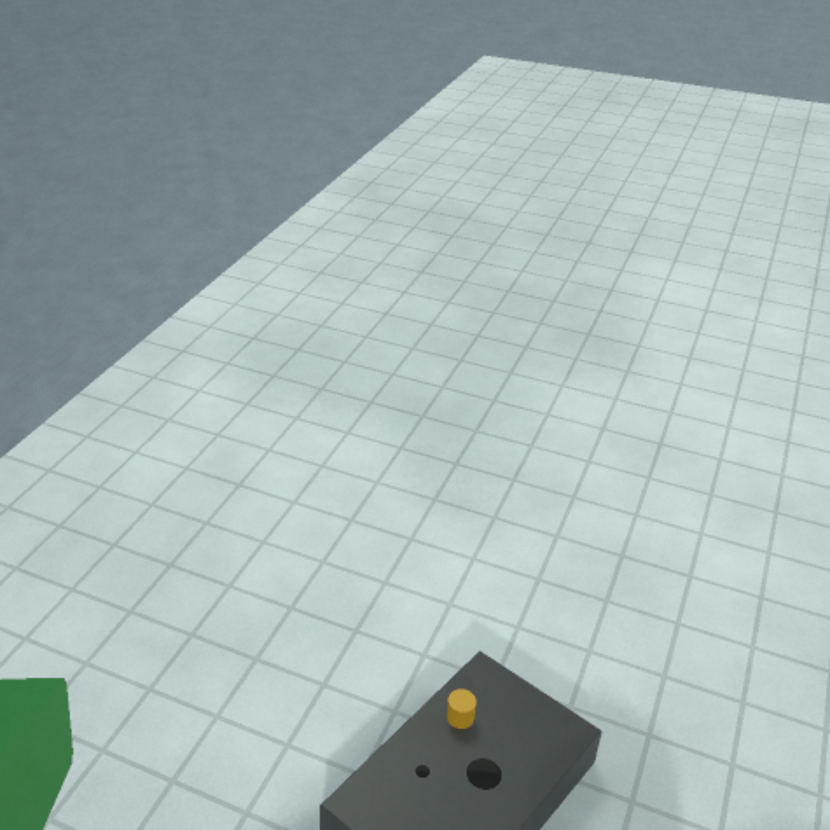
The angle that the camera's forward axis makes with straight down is 54 deg.
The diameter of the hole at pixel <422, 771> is 0.4 cm.
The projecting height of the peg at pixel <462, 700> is 0.8 cm.
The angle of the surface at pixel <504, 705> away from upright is 90 deg.
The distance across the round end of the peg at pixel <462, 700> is 0.9 cm.
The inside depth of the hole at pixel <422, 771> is 0.6 cm.
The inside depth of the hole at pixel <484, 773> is 1.0 cm.
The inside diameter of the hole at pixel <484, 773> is 1.1 cm.
